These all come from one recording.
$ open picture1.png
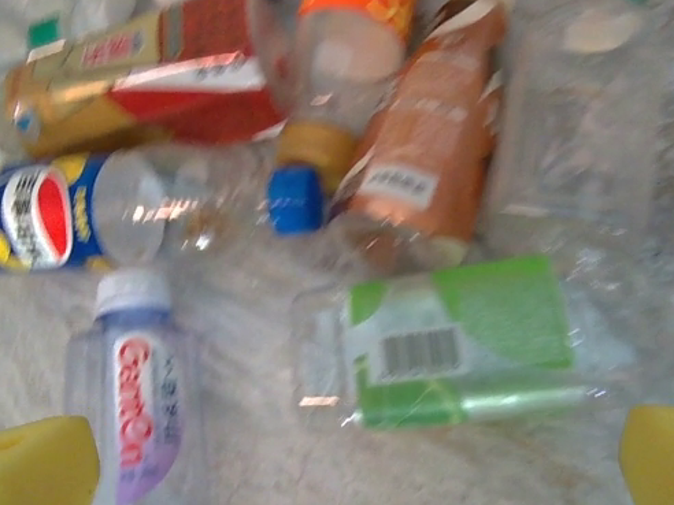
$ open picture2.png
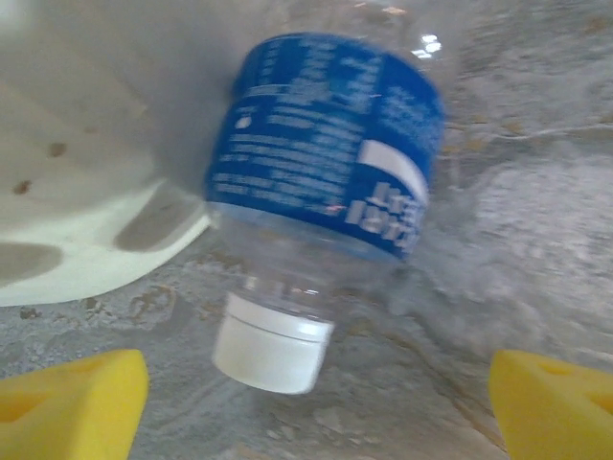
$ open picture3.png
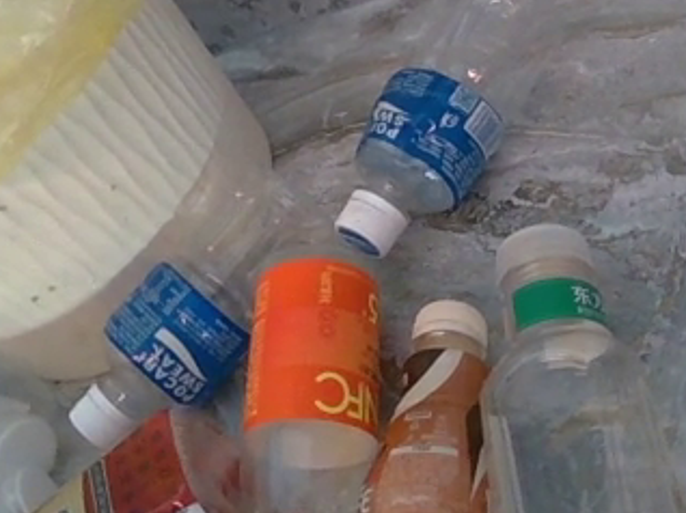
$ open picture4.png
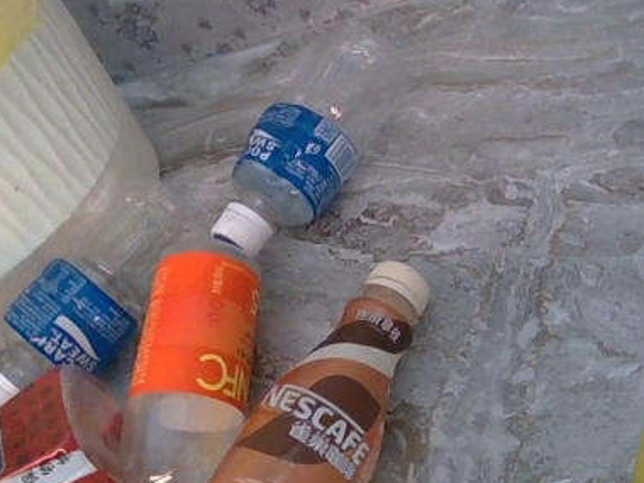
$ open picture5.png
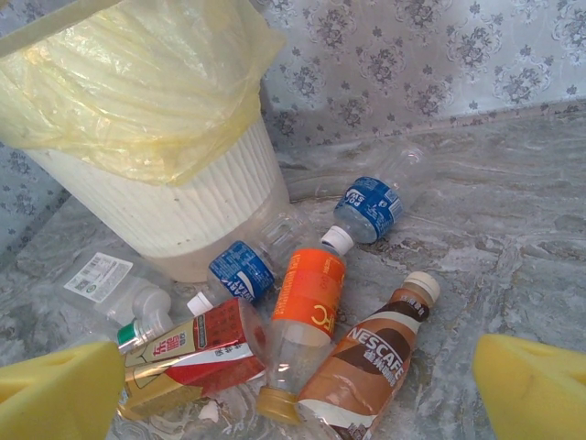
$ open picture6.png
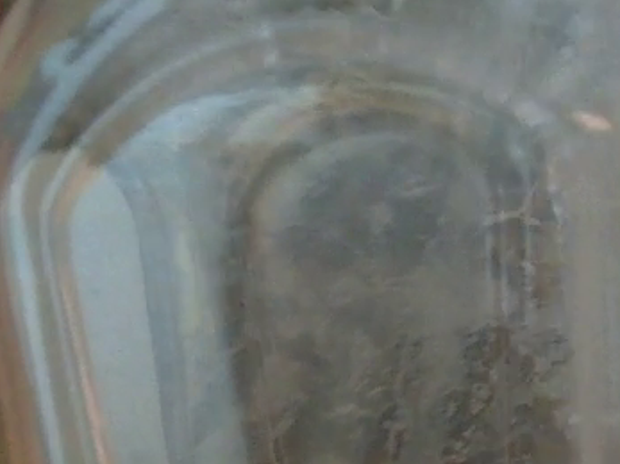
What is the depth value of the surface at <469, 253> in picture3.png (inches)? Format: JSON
{"result_in": 16.5}
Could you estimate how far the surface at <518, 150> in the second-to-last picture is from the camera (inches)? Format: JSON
{"result_in": 17.3}
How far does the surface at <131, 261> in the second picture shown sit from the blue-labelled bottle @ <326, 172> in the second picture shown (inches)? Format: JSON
{"result_in": 3.6}
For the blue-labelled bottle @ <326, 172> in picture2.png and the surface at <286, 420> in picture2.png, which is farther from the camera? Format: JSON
{"result": "surface at <286, 420> in picture2.png"}
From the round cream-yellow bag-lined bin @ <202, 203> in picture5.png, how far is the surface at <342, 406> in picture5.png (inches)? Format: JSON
{"result_in": 9.1}
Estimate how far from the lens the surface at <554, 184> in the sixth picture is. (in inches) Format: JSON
{"result_in": 3.9}
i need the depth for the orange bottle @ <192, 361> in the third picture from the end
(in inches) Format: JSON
{"result_in": 12.3}
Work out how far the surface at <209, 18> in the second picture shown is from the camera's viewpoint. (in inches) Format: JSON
{"result_in": 3.8}
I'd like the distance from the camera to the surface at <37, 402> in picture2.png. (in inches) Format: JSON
{"result_in": 2.7}
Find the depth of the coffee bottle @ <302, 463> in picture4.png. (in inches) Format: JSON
{"result_in": 10.4}
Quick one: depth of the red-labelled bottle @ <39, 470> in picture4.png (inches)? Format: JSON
{"result_in": 11.7}
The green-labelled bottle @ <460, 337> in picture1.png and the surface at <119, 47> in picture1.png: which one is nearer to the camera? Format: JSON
{"result": "green-labelled bottle @ <460, 337> in picture1.png"}
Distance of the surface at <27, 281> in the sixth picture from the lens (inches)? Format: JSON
{"result_in": 4.1}
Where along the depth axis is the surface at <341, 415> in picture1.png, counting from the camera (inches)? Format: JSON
{"result_in": 7.4}
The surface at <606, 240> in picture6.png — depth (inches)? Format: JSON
{"result_in": 3.9}
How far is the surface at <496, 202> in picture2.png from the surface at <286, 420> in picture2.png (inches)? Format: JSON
{"result_in": 4.3}
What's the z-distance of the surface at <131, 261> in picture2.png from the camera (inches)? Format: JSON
{"result_in": 5.4}
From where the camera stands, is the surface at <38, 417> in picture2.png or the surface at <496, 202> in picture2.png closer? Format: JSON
{"result": "surface at <38, 417> in picture2.png"}
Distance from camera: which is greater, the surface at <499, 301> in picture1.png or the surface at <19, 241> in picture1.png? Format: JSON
{"result": "surface at <19, 241> in picture1.png"}
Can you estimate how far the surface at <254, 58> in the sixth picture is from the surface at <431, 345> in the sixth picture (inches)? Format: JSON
{"result_in": 2.0}
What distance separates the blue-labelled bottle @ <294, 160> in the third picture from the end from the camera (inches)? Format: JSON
{"result_in": 14.7}
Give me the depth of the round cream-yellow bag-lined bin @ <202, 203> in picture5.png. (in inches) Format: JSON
{"result_in": 14.6}
